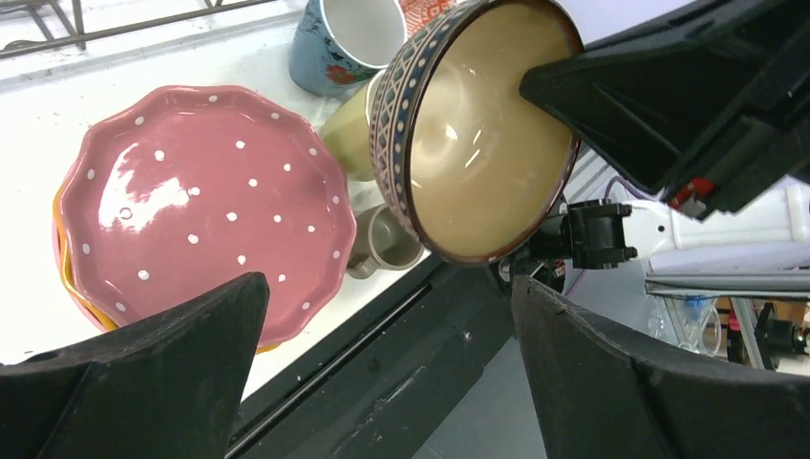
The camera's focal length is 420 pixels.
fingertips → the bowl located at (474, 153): 3.9 in.
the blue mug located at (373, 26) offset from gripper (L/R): Left: 1.0 in.
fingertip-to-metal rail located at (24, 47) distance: 12.7 in.
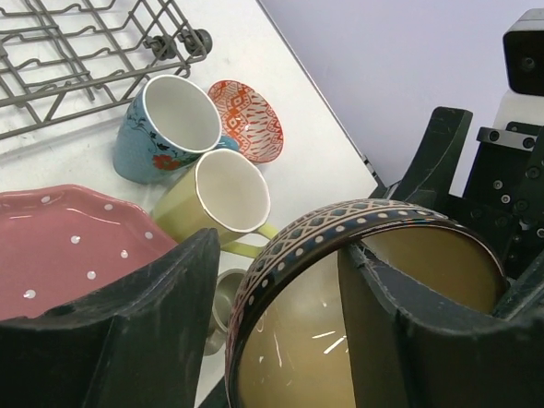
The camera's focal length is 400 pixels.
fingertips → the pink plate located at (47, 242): 9.0 in.
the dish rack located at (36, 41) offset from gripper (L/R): Left: 10.2 in.
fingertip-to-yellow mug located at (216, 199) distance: 9.6 in.
